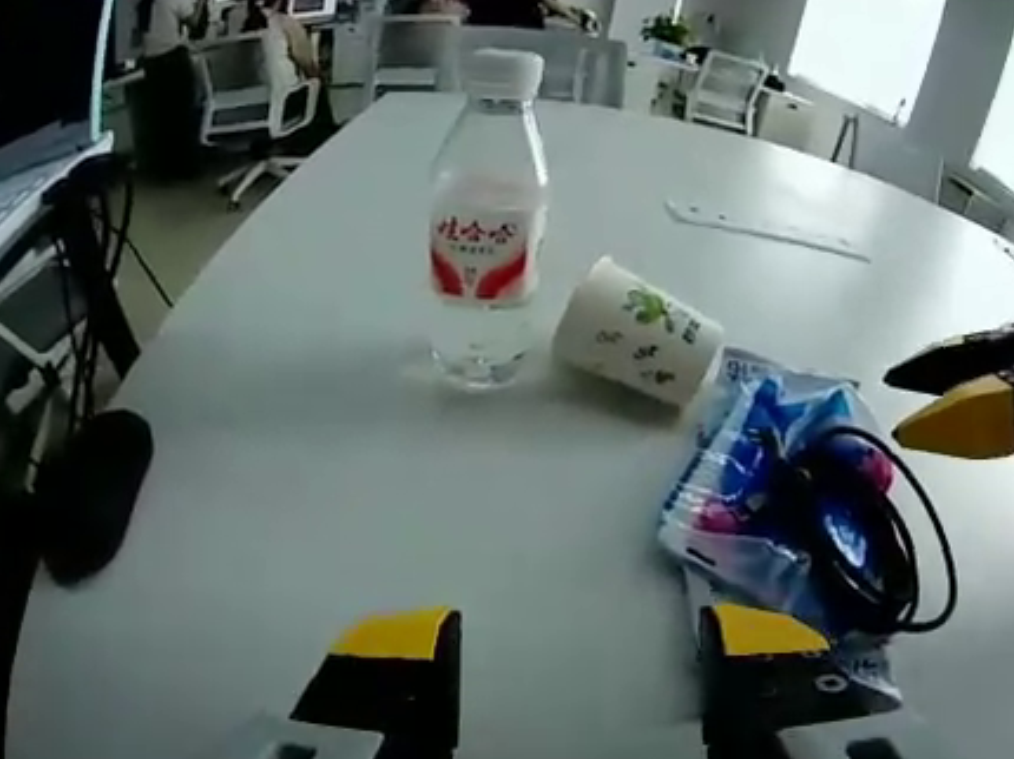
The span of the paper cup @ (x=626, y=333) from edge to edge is 6 centimeters.
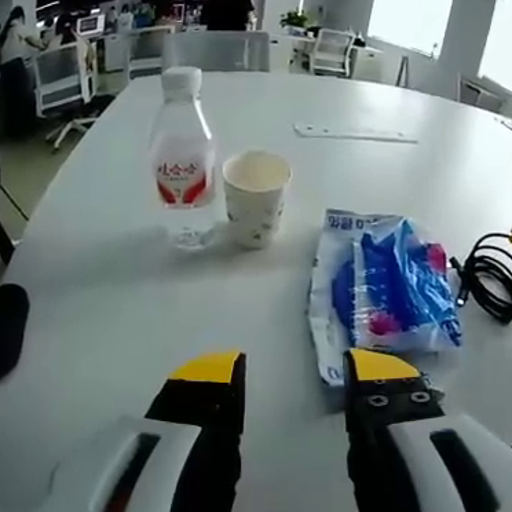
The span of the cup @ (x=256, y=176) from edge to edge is 5 centimeters.
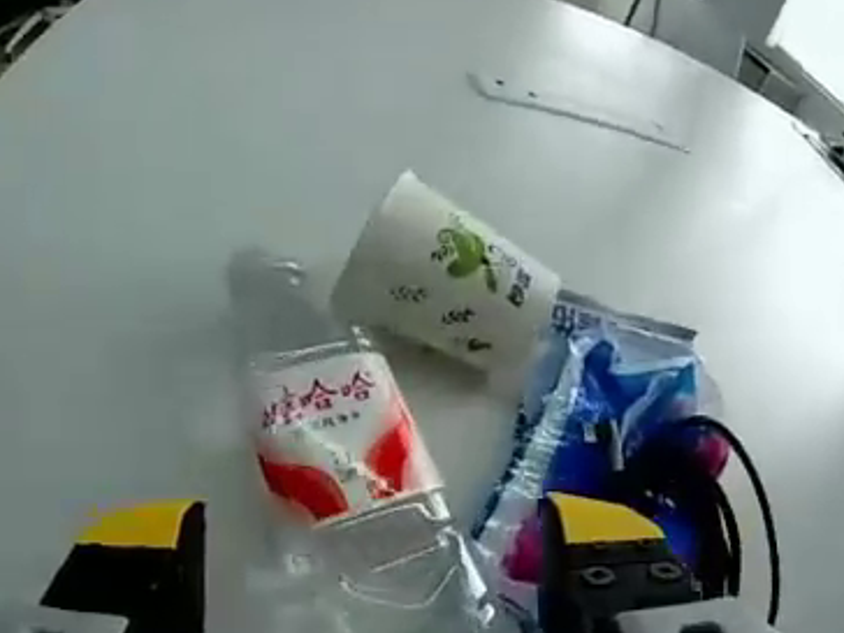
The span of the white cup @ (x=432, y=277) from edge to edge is 5 centimeters.
